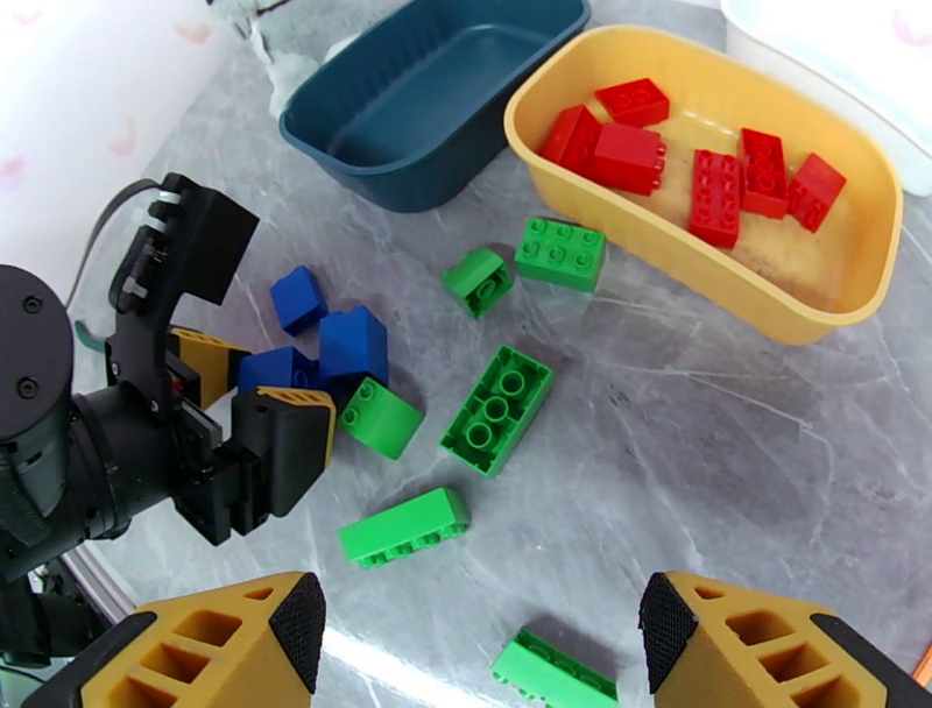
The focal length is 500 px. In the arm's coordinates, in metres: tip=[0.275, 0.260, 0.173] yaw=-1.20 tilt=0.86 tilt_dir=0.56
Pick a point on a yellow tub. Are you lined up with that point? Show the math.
Yellow tub: pixel (745, 296)
Spot straight below the gripper: (552, 562)
Offset right in the picture ~ 0.109 m
Offset up in the picture ~ 0.122 m
Picture right, in the arm's axes = (cos(yaw), sin(yaw)) = (cos(-1.20), sin(-1.20)) = (0.362, -0.932)
Picture up, in the arm's axes = (-sin(yaw), cos(yaw)) = (0.932, 0.362)
Move = offset right * picture right + offset up * picture up = 0.109 * (0.362, -0.932) + 0.122 * (0.932, 0.362) = (0.153, -0.057) m
Goal = tip + move = (0.275, 0.260) + (0.153, -0.057) = (0.428, 0.203) m
Distance to move = sqrt(0.153**2 + (-0.057)**2) = 0.163 m
Lined up (within 0.02 m)? 0.163 >= 0.02, so no
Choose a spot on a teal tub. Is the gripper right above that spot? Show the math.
Teal tub: pixel (432, 94)
Spot straight below the gripper: (552, 562)
Offset right in the picture ~ -0.074 m
Offset up in the picture ~ 0.355 m
Picture right, in the arm's axes = (cos(yaw), sin(yaw)) = (cos(-1.20), sin(-1.20)) = (0.362, -0.932)
Picture up, in the arm's axes = (-sin(yaw), cos(yaw)) = (0.932, 0.362)
Move = offset right * picture right + offset up * picture up = -0.074 * (0.362, -0.932) + 0.355 * (0.932, 0.362) = (0.304, 0.197) m
Goal = tip + move = (0.275, 0.260) + (0.304, 0.197) = (0.579, 0.457) m
Distance to move = sqrt(0.304**2 + 0.197**2) = 0.362 m
Lined up (within 0.02 m)? 0.362 >= 0.02, so no
